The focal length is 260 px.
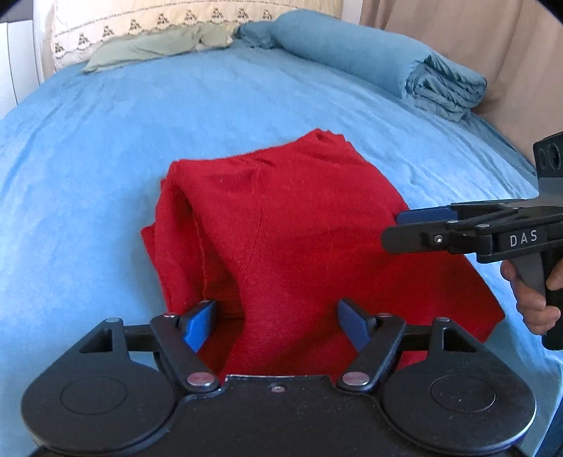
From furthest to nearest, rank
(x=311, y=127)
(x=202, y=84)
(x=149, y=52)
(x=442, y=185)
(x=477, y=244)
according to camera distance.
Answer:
(x=149, y=52)
(x=202, y=84)
(x=311, y=127)
(x=442, y=185)
(x=477, y=244)

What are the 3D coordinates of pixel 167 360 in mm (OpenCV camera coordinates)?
(-34, 35, 68)

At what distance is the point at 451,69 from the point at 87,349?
0.852 m

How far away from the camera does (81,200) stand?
206 mm

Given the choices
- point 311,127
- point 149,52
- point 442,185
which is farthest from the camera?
point 149,52

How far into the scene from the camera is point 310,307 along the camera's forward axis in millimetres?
150

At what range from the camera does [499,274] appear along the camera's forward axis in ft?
0.677

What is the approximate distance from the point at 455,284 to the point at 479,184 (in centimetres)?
29.4

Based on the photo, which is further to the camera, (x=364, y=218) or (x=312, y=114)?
(x=312, y=114)

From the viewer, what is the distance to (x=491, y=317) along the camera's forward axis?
0.483 ft

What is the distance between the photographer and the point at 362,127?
38.6cm

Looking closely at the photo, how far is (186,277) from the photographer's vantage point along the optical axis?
0.155m

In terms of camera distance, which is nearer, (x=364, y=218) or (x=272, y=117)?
(x=364, y=218)

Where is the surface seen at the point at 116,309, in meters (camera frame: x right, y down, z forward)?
(-0.108, 0.042, 0.144)

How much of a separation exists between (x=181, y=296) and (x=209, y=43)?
1.131 m

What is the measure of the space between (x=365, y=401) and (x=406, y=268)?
0.139 metres

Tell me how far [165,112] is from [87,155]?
0.509ft

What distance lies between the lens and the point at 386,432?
0.041 meters

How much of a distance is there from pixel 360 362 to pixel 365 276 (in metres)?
0.104

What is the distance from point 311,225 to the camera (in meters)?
0.176

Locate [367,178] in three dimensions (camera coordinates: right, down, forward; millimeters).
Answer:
(79, -61, 223)

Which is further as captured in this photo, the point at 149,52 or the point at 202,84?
the point at 149,52

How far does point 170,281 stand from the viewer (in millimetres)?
151
